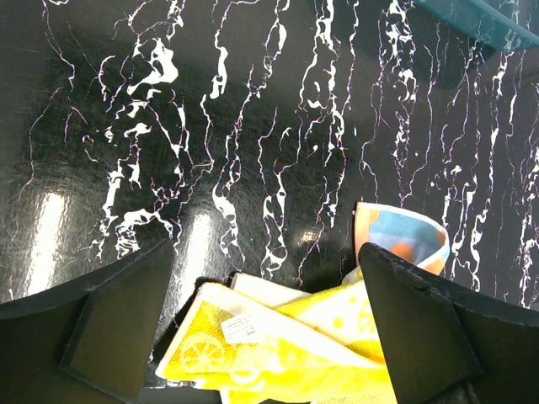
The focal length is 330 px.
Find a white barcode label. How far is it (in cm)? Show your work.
Position in the image: (240, 330)
Opposite edges: (224, 335), (256, 326)
Size in the image = sqrt((256 - 224)**2 + (335 - 326)**2) = 33 px
True size ~ 3.1 cm
Depth = focal length * true size / size in the image = 330 * 3.1 / 33 = 31.0 cm
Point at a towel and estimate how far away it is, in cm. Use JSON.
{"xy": [258, 340], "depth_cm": 30.3}
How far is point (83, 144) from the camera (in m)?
0.270
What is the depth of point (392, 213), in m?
0.403
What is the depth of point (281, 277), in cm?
34.9
